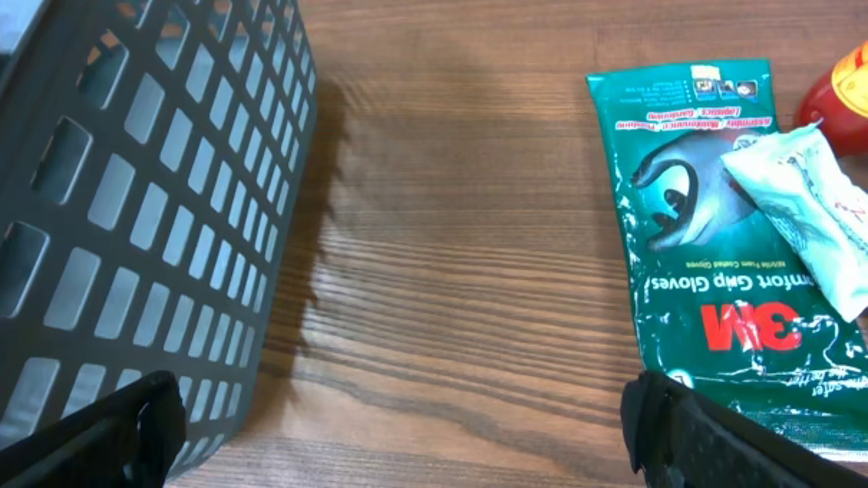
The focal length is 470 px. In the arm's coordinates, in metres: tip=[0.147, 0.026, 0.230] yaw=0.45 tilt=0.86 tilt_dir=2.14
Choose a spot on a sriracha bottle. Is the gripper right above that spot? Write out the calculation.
Sriracha bottle: at (834, 102)
Spot straight below the gripper: (458, 415)
Offset right in the picture ≈ 0.271 m
Offset up in the picture ≈ 0.202 m
Picture right, in the arm's axes = (cos(yaw), sin(yaw)) = (cos(0.45), sin(0.45)) = (0.900, 0.435)
Picture up, in the arm's axes = (-sin(yaw), cos(yaw)) = (-0.435, 0.900)
Move = offset right × picture right + offset up × picture up = 0.271 × (0.900, 0.435) + 0.202 × (-0.435, 0.900) = (0.156, 0.300) m
Target = tip + move = (0.147, 0.026) + (0.156, 0.300) = (0.303, 0.326) m
Length of the move = √(0.156² + 0.300²) = 0.338 m
Lined up (within 0.02 m)? 0.338 ≥ 0.02, so no
